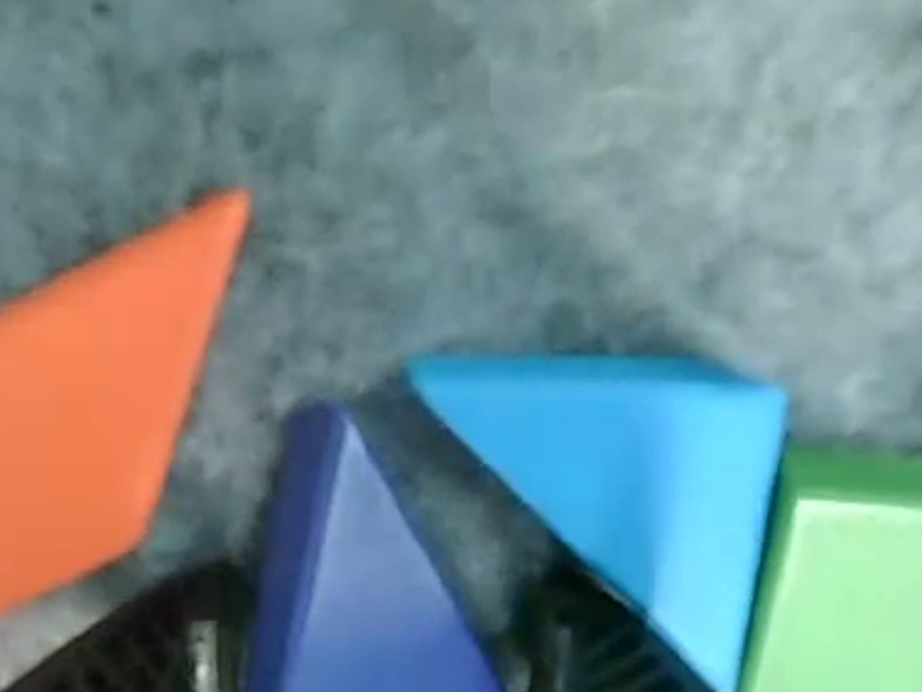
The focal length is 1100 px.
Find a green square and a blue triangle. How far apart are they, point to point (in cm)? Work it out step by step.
Green square: pixel (910, 641), depth ≈ 10.5 cm
Blue triangle: pixel (643, 457), depth ≈ 10.1 cm
Difference in the image plane ≈ 3.2 cm
Depth difference = 10.5 − 10.1 = 0.4 cm
Total distance = √(difference in the image plane² + depth difference²) = √(3.2² + 0.4²) = 3.2 cm
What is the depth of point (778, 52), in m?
0.098
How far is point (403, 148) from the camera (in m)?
0.100
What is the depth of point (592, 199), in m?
0.102
